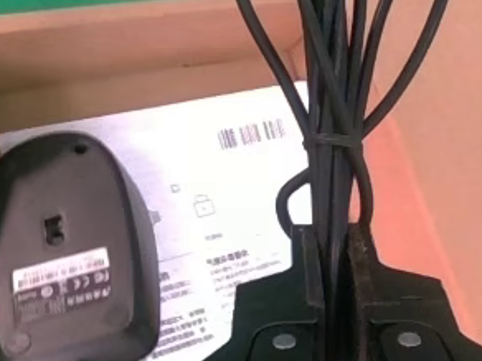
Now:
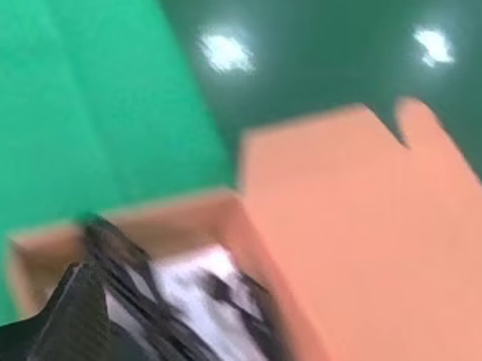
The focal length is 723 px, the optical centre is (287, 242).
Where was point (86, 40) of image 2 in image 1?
out of view
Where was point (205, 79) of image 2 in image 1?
out of view
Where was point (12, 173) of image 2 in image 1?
out of view
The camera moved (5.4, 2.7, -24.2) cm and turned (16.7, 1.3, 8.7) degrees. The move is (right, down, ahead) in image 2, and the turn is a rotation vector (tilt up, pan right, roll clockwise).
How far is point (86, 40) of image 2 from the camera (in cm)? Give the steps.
Match in image 1: out of view, so can't triangulate
Depth by eye ≈ 66.5 cm
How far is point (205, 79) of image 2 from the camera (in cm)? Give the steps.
Match in image 1: out of view, so can't triangulate
Depth by eye ≈ 69.6 cm
